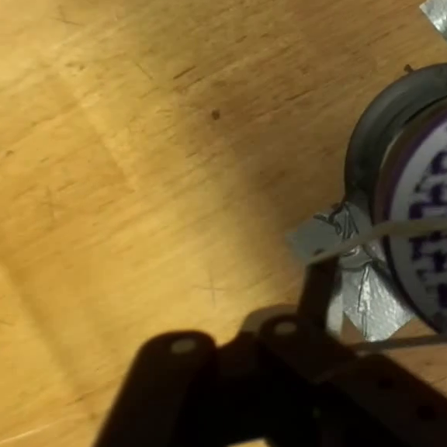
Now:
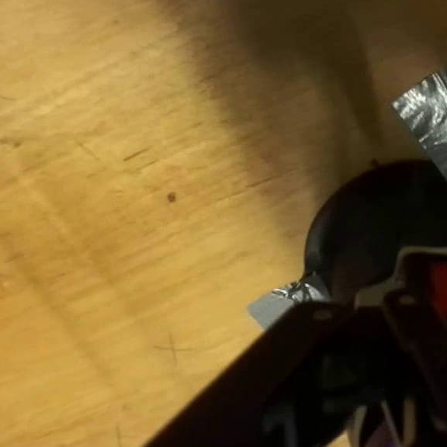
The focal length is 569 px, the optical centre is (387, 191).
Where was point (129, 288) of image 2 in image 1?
[172, 217]
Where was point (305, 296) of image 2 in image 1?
[347, 217]
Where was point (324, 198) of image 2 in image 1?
[361, 108]
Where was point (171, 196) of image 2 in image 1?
[216, 114]
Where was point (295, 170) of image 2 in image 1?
[331, 80]
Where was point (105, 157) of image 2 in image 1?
[158, 75]
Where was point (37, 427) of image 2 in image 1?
[70, 391]
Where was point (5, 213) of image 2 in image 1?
[64, 137]
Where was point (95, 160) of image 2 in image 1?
[148, 79]
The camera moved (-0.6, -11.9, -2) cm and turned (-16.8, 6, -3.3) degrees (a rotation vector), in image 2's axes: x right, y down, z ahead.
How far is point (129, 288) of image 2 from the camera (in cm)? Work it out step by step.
Same point in image 1: (172, 217)
Lens distortion: small
With the camera's turn undone = (172, 217) rotated by (16.8, -6, 3.3) degrees = (95, 29)
Disparity in y = 29 − 288 = -259 px
Pixels from centre = 29 − 191 = -162 px
Depth = (focal length × move down − pixels from centre × move ahead) / disparity = (569 × (-11.9) − (-162) × (-2)) / (-259) = (-6771.1 − 324) / (-259) = -7095.1 / (-259) = 27.4 cm
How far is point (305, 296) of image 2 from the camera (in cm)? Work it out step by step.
Same point in image 1: (347, 217)
Lens distortion: small
With the camera's turn undone = (347, 217) rotated by (16.8, -6, 3.3) degrees = (287, 42)
Disparity in y = 42 − 296 = -254 px
Pixels from centre = 42 − 191 = -149 px
Depth = (focal length × move down − pixels from centre × move ahead) / disparity = (569 × (-11.9) − (-149) × (-2)) / (-254) = (-6771.1 − 298) / (-254) = -7069.1 / (-254) = 27.8 cm
